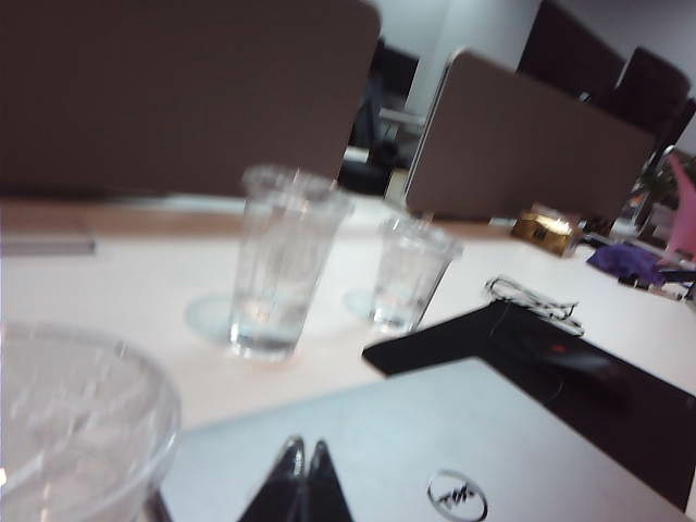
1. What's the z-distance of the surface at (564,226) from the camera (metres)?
Roughly 1.202 metres from the viewpoint.
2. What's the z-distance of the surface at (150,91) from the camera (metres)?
Roughly 0.618 metres from the viewpoint.
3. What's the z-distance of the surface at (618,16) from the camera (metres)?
Roughly 4.488 metres from the viewpoint.
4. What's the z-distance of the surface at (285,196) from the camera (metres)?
Roughly 0.390 metres from the viewpoint.
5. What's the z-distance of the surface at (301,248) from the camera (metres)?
Roughly 0.399 metres from the viewpoint.
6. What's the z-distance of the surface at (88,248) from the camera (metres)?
Roughly 0.544 metres from the viewpoint.
